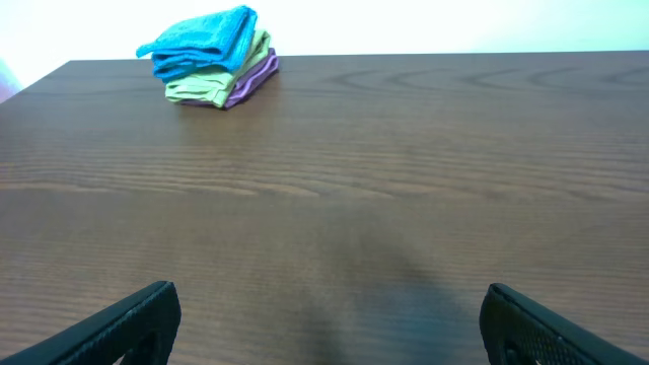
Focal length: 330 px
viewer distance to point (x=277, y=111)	45 centimeters
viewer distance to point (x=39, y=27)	62 centimeters
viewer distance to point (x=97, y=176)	37 centimeters
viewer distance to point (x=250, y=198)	33 centimeters
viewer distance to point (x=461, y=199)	31 centimeters
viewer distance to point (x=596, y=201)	30 centimeters
